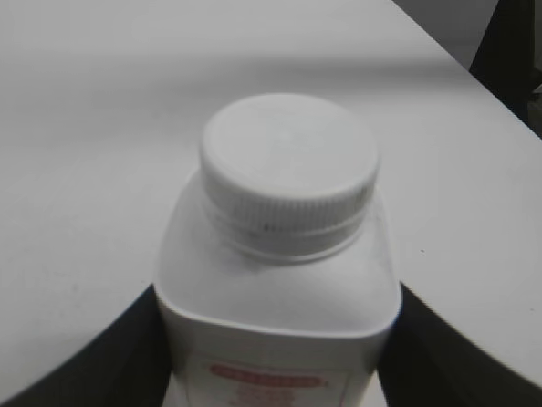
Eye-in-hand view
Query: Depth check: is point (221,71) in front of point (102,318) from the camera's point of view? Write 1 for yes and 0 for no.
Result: 0
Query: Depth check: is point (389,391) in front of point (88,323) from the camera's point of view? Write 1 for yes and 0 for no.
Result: 1
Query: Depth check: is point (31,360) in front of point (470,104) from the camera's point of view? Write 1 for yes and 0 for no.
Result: 1
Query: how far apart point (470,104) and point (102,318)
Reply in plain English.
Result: I get 11.7 in.
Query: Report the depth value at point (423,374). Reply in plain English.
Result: Maybe 3.5 in.
